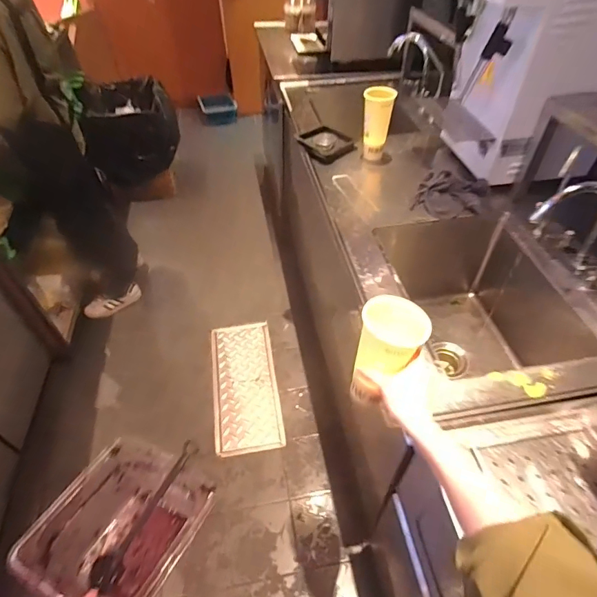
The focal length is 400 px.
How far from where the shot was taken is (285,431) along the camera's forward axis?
1462 millimetres

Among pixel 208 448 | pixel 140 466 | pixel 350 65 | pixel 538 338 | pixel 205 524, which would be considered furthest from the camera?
pixel 350 65

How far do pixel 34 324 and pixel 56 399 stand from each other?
308 millimetres

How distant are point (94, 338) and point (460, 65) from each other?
166.3 cm

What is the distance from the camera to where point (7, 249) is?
1.356 m

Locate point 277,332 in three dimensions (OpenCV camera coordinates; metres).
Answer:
(-0.092, 0.149, 1.769)

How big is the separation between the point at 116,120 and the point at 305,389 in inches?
68.80

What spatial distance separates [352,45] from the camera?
5.078 ft

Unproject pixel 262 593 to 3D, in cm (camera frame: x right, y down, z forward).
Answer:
(-9.9, 81.8, 112.3)

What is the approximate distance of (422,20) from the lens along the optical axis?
1.396 m

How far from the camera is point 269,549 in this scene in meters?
1.196

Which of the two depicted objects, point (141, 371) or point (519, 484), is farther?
point (141, 371)

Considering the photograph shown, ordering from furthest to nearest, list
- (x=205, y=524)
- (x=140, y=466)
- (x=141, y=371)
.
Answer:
(x=141, y=371) > (x=205, y=524) > (x=140, y=466)

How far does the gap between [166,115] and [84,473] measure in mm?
2123

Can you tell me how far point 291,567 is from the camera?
117.7 centimetres

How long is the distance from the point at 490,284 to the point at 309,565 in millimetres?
986

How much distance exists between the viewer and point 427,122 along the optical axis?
1.426 meters

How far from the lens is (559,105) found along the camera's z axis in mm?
918

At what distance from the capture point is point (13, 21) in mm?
1028

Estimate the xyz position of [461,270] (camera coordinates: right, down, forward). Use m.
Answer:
(0.484, -0.083, 1.201)

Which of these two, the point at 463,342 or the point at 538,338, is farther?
the point at 463,342

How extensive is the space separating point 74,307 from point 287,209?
109.8cm

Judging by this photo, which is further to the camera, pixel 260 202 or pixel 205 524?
pixel 260 202
